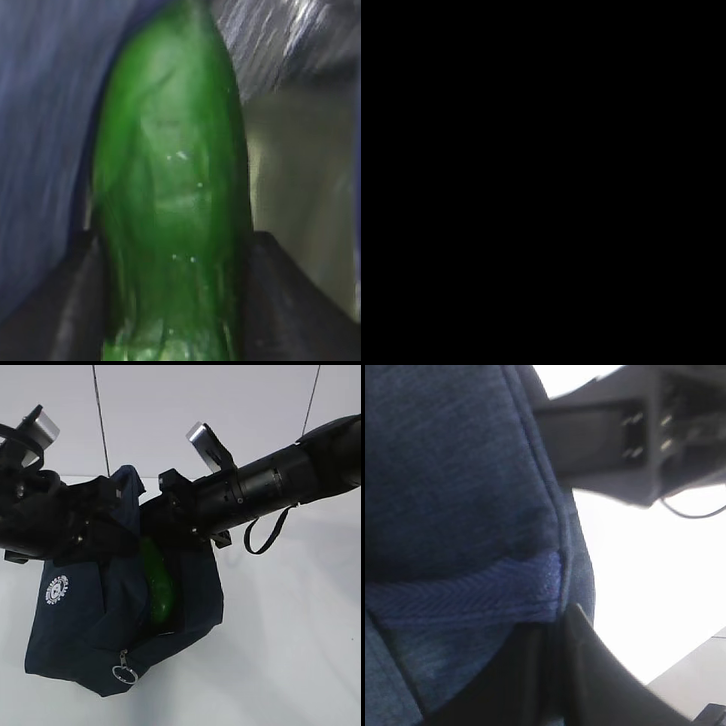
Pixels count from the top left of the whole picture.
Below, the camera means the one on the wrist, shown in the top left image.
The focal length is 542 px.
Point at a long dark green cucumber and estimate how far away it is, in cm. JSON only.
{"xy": [171, 229], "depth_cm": 10.3}
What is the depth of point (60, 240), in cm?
11.0
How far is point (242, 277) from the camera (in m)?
0.107
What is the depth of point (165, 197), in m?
0.103
